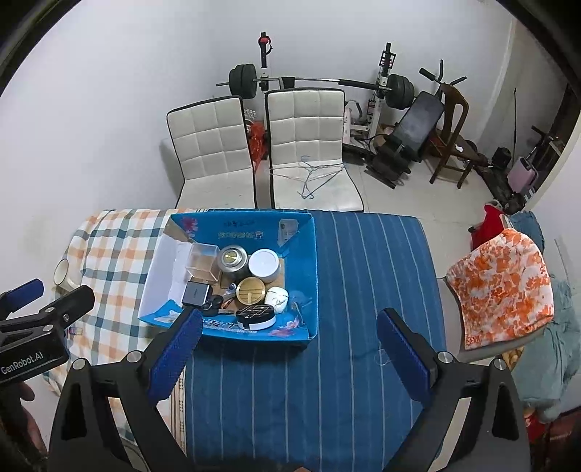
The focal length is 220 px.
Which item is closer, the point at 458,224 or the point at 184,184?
the point at 184,184

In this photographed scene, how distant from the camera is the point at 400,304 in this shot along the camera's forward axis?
45.7cm

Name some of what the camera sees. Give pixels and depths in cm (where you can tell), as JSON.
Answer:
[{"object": "orange floral cloth", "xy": [502, 286]}, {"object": "blue cardboard box", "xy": [300, 254], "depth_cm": 45.5}]

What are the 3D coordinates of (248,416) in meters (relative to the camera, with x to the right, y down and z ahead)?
(-0.079, 0.334, 0.344)

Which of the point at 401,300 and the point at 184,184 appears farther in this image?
the point at 184,184

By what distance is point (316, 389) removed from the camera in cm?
37.4

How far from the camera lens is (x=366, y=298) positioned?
469mm

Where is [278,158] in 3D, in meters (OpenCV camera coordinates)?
(-0.051, -0.469, 1.120)

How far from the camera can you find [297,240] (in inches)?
18.88

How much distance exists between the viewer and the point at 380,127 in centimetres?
178.4

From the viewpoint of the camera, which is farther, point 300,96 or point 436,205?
point 436,205

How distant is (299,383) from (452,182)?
2.296m

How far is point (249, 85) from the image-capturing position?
139.2 cm

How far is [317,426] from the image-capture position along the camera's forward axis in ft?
1.088

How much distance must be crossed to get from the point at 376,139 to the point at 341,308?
186.0 cm

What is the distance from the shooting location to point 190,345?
0.095 metres

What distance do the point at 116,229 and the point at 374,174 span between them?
179.1 centimetres

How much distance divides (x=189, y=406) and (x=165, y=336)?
0.427 meters
